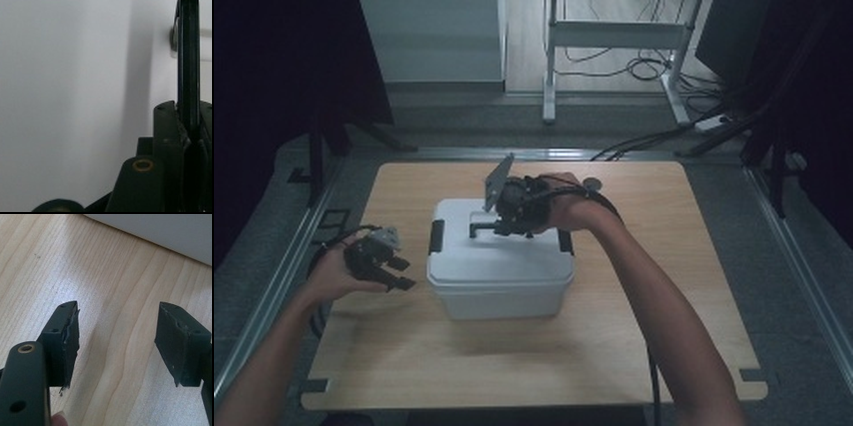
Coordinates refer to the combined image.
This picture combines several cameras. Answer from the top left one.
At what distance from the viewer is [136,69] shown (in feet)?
0.533

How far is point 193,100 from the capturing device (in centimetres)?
9.2

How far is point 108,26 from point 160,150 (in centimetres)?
10.6

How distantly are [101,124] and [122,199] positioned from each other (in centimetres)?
9.6

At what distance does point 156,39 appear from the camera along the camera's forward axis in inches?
6.45

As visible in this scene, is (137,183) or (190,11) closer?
(137,183)

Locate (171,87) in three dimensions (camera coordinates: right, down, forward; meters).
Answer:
(0.041, -0.012, 0.162)

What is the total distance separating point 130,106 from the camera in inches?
6.33

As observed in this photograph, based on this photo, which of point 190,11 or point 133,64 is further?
point 133,64

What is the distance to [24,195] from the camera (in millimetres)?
141

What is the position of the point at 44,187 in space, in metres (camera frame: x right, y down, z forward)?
(-0.031, 0.042, 0.145)

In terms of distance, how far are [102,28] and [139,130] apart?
2.57 inches

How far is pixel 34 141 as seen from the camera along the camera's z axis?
0.145 meters

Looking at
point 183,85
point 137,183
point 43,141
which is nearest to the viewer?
point 137,183

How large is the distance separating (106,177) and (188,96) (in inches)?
3.17

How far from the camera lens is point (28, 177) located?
14.3 cm

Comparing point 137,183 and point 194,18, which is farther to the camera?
point 194,18

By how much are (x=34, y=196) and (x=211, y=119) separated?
3.91 inches

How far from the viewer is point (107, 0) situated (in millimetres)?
164

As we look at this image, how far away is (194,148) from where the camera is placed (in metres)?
0.088

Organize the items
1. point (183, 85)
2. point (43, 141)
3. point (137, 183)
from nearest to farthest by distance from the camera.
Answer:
point (137, 183) < point (183, 85) < point (43, 141)

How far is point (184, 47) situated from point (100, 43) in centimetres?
7.5

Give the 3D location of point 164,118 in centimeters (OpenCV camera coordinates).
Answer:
(2.2, 0.5, 9.6)
